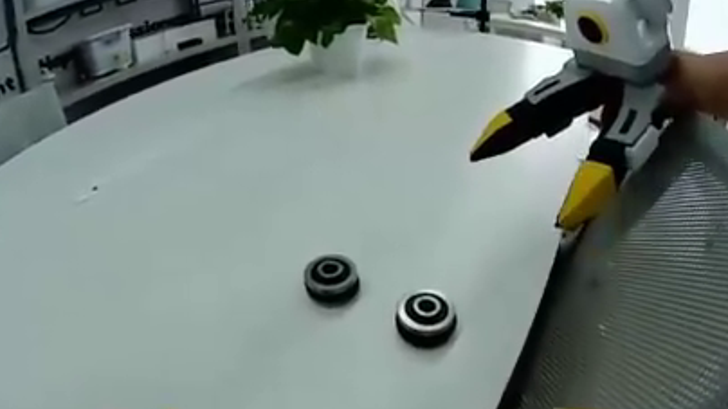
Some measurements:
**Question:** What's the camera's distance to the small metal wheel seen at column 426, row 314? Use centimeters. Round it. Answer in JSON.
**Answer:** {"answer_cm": 26}

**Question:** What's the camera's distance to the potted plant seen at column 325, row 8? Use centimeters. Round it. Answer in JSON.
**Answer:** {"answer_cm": 74}

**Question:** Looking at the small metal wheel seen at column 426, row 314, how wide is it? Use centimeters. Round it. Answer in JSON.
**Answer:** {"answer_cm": 4}

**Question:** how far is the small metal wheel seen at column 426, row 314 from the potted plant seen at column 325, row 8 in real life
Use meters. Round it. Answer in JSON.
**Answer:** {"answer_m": 0.78}

